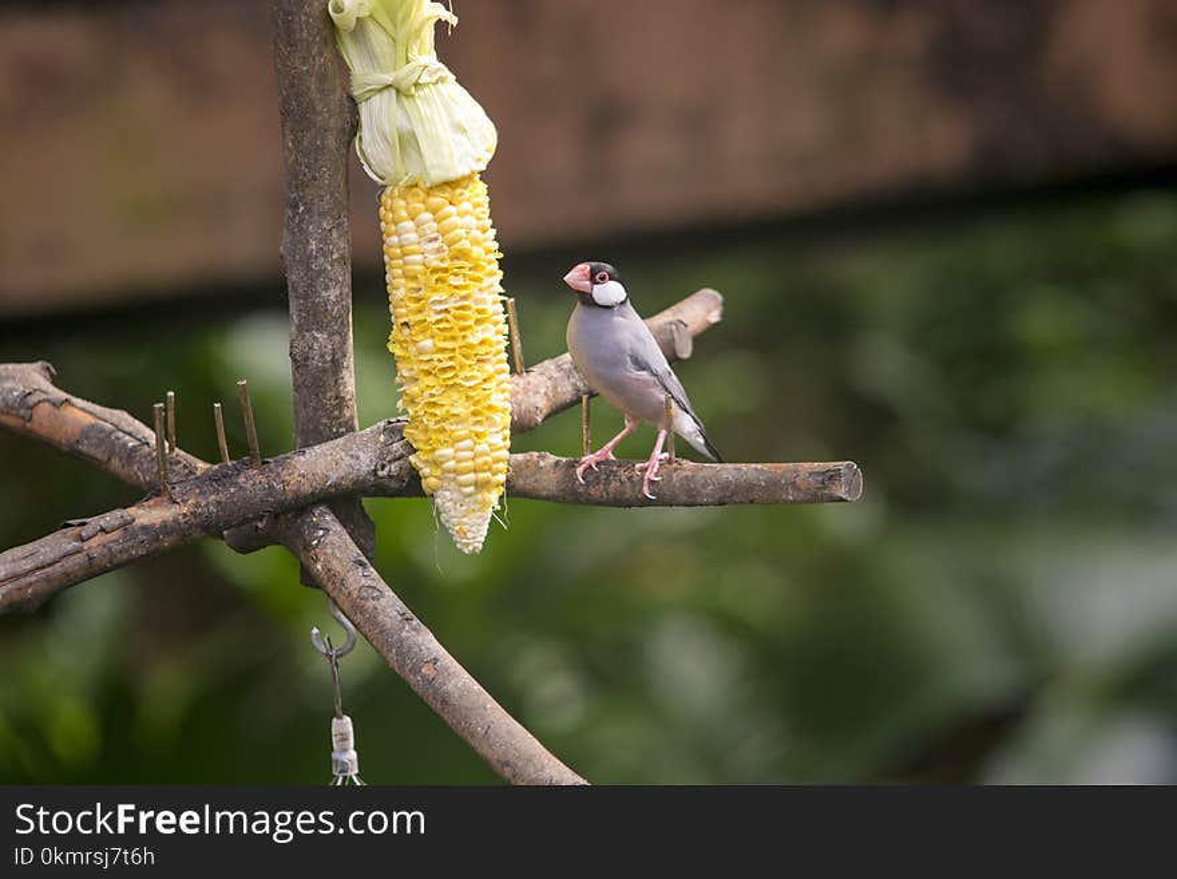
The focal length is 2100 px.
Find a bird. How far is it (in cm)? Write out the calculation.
Position in the image: (626, 369)
Endpoints: (578, 262), (653, 498)
Apparent size = √((653 − 578)² + (498 − 262)²) = 248 px
True size ≈ 12.3 cm
Depth = focal length × true size / apparent size = 2100 × 12.3 / 248 = 104.2 cm
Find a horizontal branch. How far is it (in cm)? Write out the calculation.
Position in the image: (681, 482)
Endpoints: (507, 482), (860, 484)
Apparent size = √((860 − 507)² + (484 − 482)²) = 353 px
True size ≈ 17.2 cm
Depth = focal length × true size / apparent size = 2100 × 17.2 / 353 = 102.3 cm
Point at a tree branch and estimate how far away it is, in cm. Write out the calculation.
Position in the image: (419, 652)
Endpoints: (290, 518), (545, 783)
Apparent size = √((545 − 290)² + (783 − 518)²) = 368 px
True size ≈ 16.9 cm
Depth = focal length × true size / apparent size = 2100 × 16.9 / 368 = 96.4 cm
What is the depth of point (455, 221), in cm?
101.8
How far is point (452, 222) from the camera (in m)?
1.018
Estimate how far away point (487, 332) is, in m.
1.036
